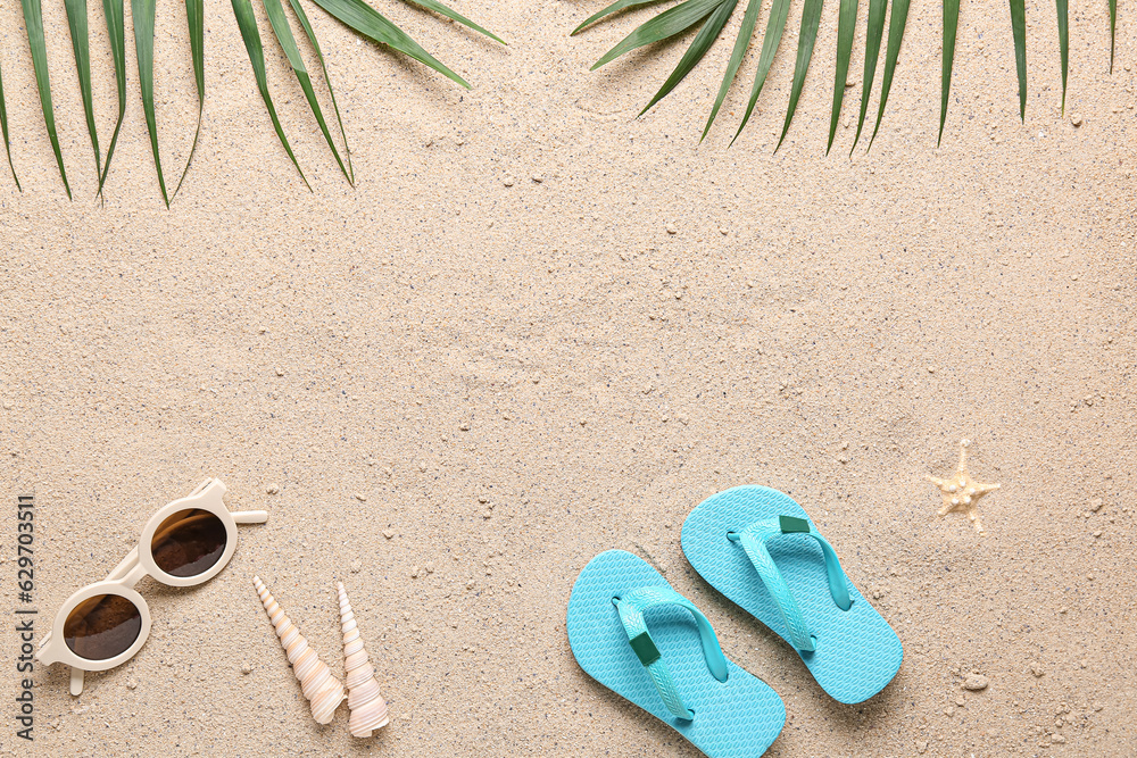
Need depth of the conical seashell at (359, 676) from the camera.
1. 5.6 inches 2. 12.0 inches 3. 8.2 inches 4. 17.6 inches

4

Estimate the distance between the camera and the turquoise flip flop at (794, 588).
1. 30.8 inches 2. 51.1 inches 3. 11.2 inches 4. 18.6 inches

4

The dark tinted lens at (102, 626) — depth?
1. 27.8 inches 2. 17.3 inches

2

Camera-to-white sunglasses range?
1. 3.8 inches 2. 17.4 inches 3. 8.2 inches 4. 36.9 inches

2

